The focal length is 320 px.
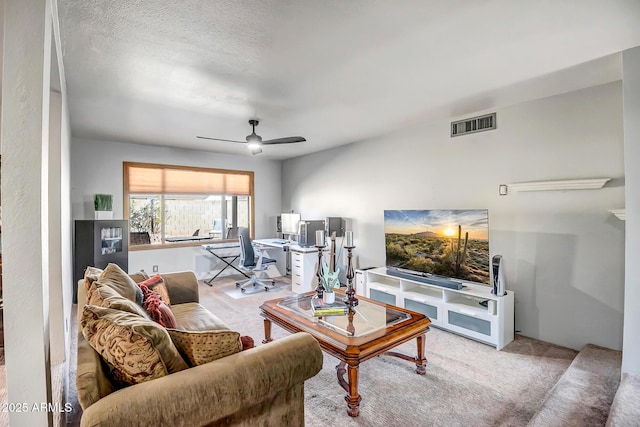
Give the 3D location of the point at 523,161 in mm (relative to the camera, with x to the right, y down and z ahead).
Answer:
(2100, -537, 3270)

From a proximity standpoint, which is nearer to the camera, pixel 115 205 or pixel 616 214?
pixel 616 214

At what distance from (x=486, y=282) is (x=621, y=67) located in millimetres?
2129

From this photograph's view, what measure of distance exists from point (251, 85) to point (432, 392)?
2841mm

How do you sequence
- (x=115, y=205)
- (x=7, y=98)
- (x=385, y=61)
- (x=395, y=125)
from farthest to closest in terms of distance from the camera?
(x=115, y=205) > (x=395, y=125) > (x=385, y=61) > (x=7, y=98)

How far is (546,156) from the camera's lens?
10.2 feet

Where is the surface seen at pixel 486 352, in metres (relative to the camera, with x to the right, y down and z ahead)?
(1.54, 1.29, 2.93)

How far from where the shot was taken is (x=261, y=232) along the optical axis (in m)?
6.66

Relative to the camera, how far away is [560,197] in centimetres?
303

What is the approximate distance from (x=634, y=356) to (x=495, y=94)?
2326 millimetres

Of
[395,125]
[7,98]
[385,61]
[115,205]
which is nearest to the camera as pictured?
[7,98]

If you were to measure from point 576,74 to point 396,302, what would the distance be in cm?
279

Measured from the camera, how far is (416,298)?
143 inches

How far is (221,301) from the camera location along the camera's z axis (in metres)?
4.50

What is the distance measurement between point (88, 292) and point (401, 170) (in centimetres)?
373

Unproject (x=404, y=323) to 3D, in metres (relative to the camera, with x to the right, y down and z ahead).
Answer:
(0.65, 0.85, 2.45)

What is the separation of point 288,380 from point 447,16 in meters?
2.12

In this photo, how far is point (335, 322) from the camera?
8.14 ft

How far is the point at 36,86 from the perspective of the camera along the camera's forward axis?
4.14 feet

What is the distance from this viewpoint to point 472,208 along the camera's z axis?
12.1 feet

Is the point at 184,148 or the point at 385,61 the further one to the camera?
the point at 184,148

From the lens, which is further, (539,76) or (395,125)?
(395,125)

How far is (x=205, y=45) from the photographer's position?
2100 millimetres
